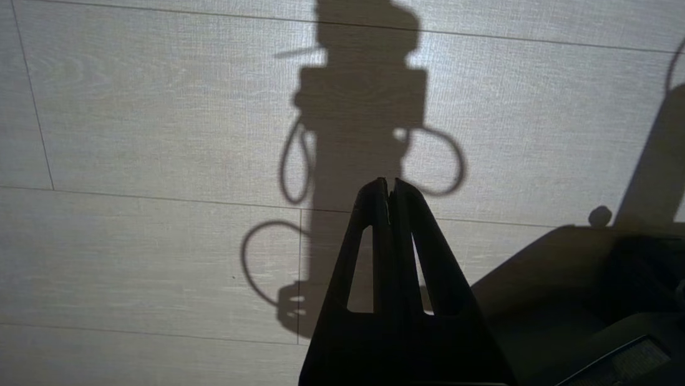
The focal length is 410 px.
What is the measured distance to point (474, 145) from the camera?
0.435 meters

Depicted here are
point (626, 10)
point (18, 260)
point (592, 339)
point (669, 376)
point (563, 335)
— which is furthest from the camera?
point (18, 260)

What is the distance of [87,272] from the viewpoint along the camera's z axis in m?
0.509

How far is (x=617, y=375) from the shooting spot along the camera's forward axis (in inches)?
10.99

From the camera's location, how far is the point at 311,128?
1.428 feet

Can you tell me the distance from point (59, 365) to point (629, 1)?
2.678 feet

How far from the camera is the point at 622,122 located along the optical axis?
0.420m

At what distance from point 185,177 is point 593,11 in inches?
17.69

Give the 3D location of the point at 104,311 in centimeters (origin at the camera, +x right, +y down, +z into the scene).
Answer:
(-31.1, 15.5, 52.9)

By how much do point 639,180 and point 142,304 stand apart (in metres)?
0.614

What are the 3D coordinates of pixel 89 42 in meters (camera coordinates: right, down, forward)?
(-0.252, -0.150, 0.415)

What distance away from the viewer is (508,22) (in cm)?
39.3

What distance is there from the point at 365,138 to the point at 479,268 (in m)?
0.210

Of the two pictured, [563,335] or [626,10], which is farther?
[563,335]

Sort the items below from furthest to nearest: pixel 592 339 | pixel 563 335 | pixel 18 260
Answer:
pixel 18 260 → pixel 563 335 → pixel 592 339

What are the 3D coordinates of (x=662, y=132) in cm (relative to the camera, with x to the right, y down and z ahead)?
(34.0, -6.4, 42.2)

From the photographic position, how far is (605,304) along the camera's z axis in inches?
18.22

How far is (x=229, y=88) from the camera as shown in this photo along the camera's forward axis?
424 millimetres

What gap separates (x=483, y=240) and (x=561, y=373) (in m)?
0.185

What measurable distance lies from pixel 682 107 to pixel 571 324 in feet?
0.845

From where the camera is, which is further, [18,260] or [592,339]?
[18,260]

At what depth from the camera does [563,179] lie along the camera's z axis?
0.444 metres
